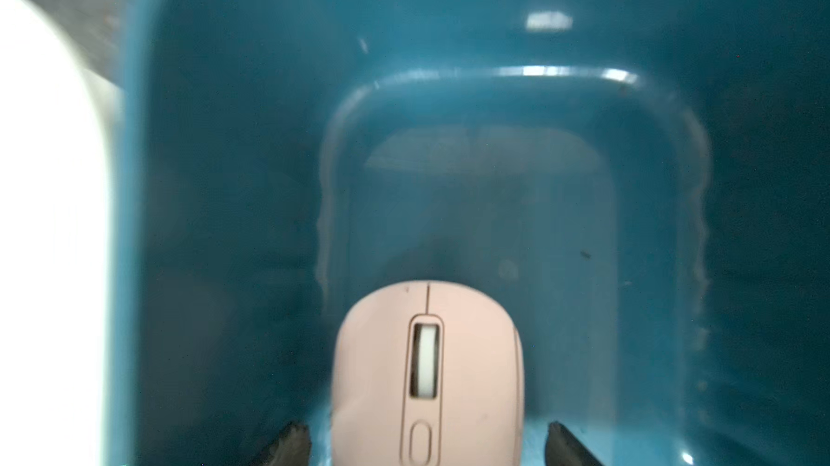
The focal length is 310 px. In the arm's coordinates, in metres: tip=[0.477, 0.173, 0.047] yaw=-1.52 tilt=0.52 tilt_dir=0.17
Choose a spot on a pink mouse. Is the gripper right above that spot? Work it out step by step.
Pink mouse: at (428, 389)
Where the gripper would land: (431, 436)
Offset right in the picture ≈ -0.001 m
Offset up in the picture ≈ 0.015 m
Picture right, in the arm's axes = (cos(yaw), sin(yaw)) = (cos(-1.52), sin(-1.52)) = (0.051, -0.999)
Picture up, in the arm's axes = (-sin(yaw), cos(yaw)) = (0.999, 0.051)
Move = offset right × picture right + offset up × picture up = -0.001 × (0.051, -0.999) + 0.015 × (0.999, 0.051) = (0.015, 0.002) m
New position = tip + move = (0.477, 0.173) + (0.015, 0.002) = (0.492, 0.175) m
Length of the move = √(0.015² + 0.002²) = 0.015 m
Lined up (within 0.02 m)? 0.015 < 0.02, so yes
